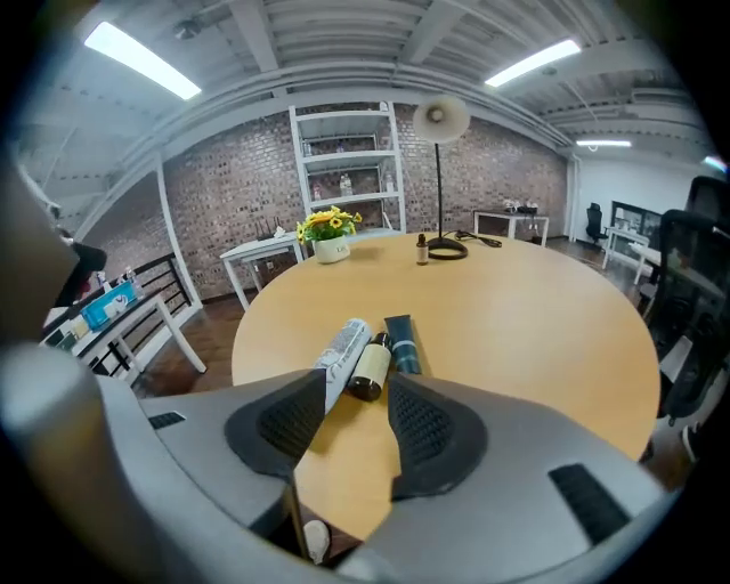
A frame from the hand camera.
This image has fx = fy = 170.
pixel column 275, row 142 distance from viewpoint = 168 centimetres
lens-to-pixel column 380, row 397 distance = 15 centimetres
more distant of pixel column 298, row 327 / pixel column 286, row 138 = pixel column 286, row 138
